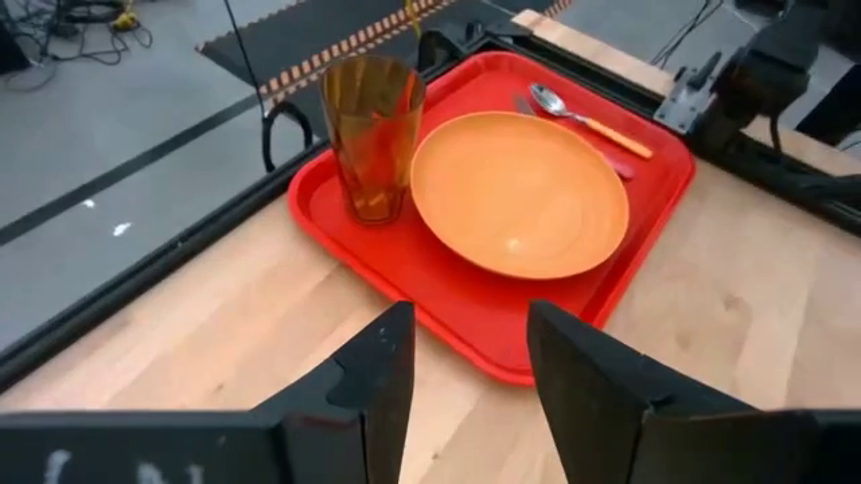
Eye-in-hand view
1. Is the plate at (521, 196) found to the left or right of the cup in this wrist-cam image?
Right.
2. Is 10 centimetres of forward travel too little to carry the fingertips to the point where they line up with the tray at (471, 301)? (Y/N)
Y.
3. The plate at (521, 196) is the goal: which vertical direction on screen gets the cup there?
Down.
